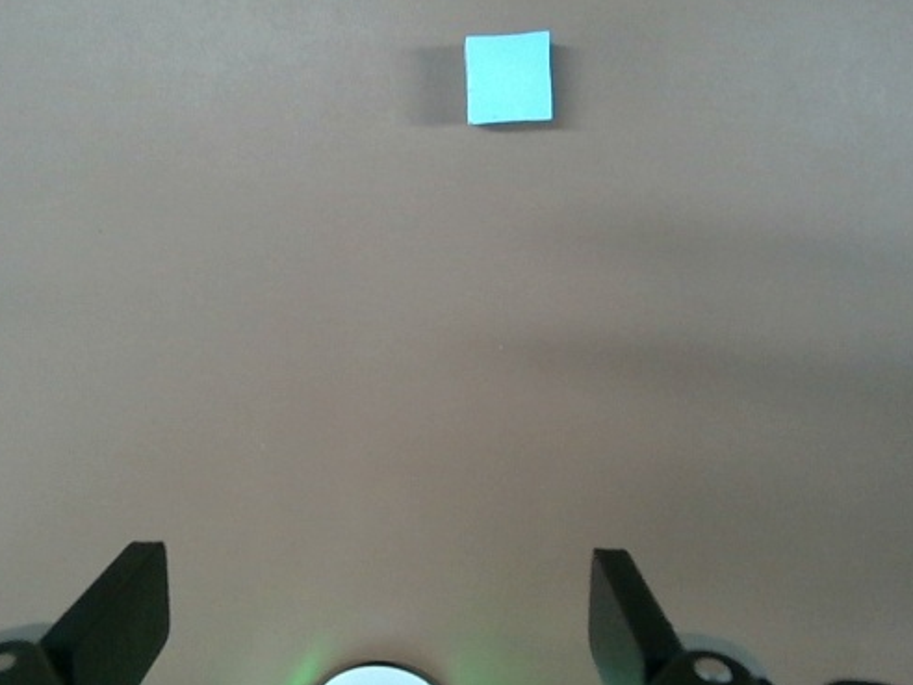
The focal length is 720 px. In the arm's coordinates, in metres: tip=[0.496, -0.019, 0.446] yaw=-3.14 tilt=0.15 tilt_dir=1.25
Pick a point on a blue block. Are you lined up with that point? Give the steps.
Blue block: at (507, 67)
Where the gripper would land: (438, 267)
Gap right in the picture ~ 0.052 m
Gap up in the picture ~ 0.151 m
Picture right, in the arm's axes = (cos(yaw), sin(yaw)) = (cos(-3.14), sin(-3.14)) = (-1.000, -0.002)
Picture up, in the arm's axes = (-sin(yaw), cos(yaw)) = (0.002, -1.000)
Move = gap right * picture right + gap up * picture up = 0.052 * (-1.000, -0.002) + 0.151 * (0.002, -1.000) = (-0.052, -0.151) m
Target = tip + move = (0.496, -0.019) + (-0.052, -0.151) = (0.444, -0.170) m
Distance to move = sqrt((-0.052)**2 + (-0.151)**2) = 0.160 m
Lined up (within 0.02 m)? 0.160 >= 0.02, so no
